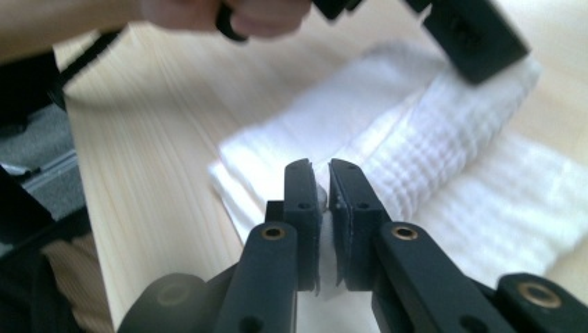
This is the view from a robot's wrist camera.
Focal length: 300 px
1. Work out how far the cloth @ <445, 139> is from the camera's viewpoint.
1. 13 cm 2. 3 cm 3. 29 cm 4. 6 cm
1. 13 cm
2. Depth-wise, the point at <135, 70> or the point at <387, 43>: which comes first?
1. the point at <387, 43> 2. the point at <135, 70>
1. the point at <387, 43>
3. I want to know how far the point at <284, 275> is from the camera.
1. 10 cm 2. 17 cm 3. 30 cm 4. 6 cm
4. 6 cm
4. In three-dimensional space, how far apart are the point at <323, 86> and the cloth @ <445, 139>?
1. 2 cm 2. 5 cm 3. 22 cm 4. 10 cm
4. 10 cm
